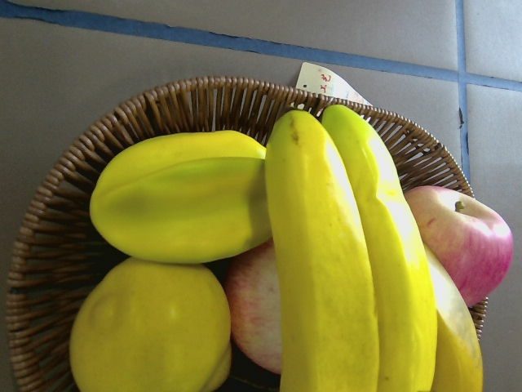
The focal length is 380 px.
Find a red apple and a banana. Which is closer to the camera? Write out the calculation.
Red apple: at (470, 238), depth ≈ 22.1 cm
Banana: at (329, 318), depth ≈ 14.3 cm
Depths: 14.3 < 22.1
Closer: banana
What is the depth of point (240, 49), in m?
0.258
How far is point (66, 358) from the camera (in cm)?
18.6
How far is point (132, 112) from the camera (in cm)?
18.8
